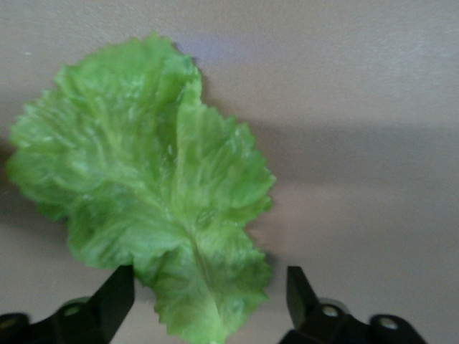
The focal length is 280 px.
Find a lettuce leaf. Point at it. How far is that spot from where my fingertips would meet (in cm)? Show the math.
Where the fingertips would meet: at (212, 274), depth ≈ 16.4 cm
Lettuce leaf: at (155, 180), depth ≈ 13.3 cm
Forward = object depth - fingertip depth = 13.3 - 16.4 = -3.1 cm
Right of the fingertips ≈ -2.5 cm
Down from the fingertips ≈ -5.6 cm
Distance = sqrt(forward^2 + right^2 + down^2) = sqrt((-3.1)^2 + (-2.5)^2 + (-5.6)^2) = 6.9 cm
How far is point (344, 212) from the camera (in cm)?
15.4
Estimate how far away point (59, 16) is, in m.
0.12
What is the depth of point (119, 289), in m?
0.13
